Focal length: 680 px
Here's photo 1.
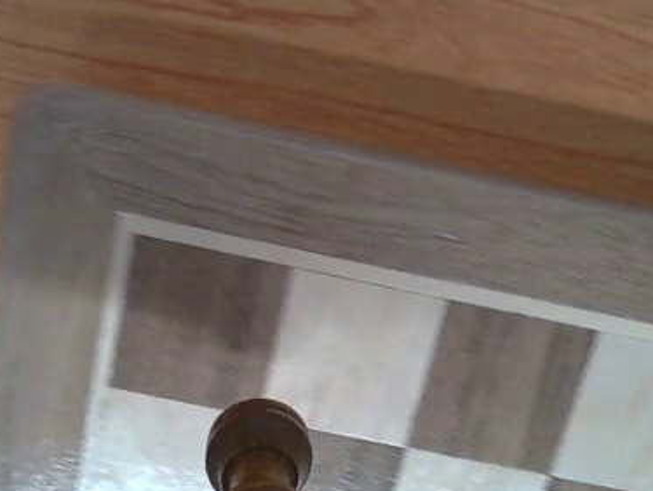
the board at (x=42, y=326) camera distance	0.124 m
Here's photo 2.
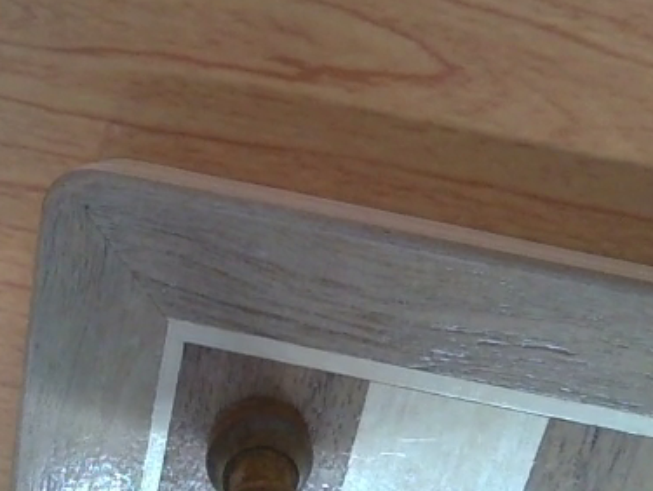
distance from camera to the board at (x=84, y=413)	0.107 m
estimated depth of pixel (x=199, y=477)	0.110 m
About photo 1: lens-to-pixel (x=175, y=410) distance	0.129 m
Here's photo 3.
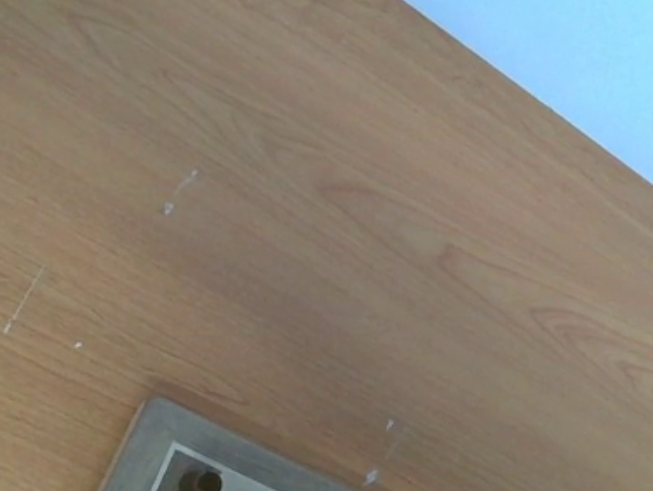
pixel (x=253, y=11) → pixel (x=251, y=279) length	0.214 m
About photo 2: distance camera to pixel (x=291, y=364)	0.107 m
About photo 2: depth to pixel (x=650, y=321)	0.108 m
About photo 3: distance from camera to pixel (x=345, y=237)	0.496 m
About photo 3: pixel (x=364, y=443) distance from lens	0.446 m
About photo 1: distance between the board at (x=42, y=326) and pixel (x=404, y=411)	0.072 m
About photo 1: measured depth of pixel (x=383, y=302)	0.128 m
